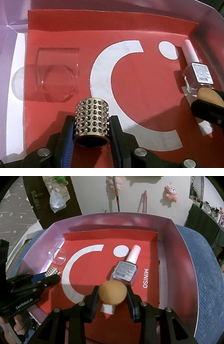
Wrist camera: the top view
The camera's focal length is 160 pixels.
> I need the width of the studded metal cylinder @ x=92, y=122. Roughly is fine. Don't use digits.
two centimetres
